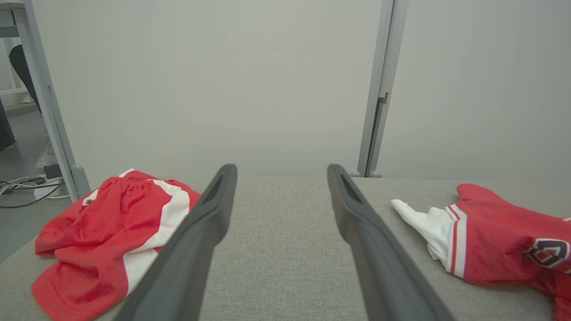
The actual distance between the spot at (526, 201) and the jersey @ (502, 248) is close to 28.1 cm.
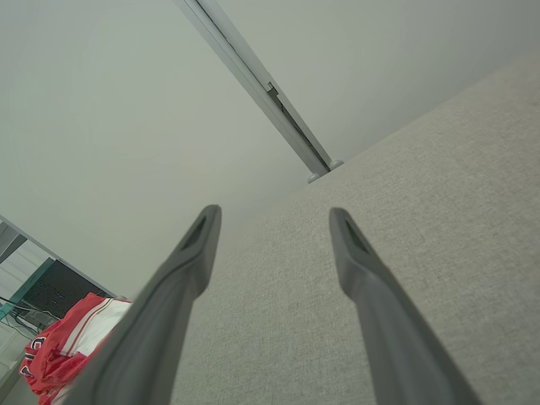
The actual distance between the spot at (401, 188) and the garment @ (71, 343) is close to 54.5 cm.
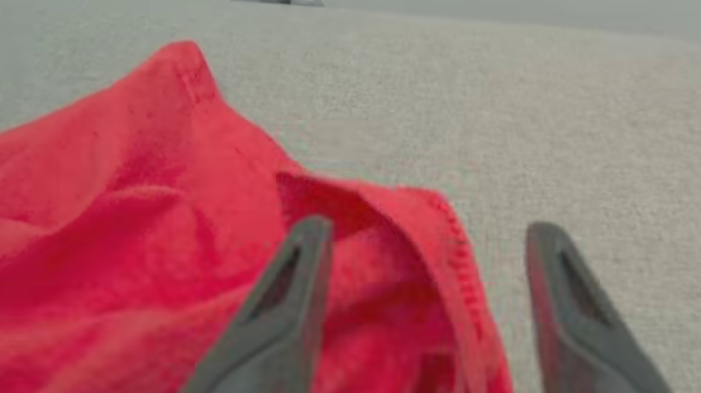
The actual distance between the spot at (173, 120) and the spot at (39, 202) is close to 6.3 cm.
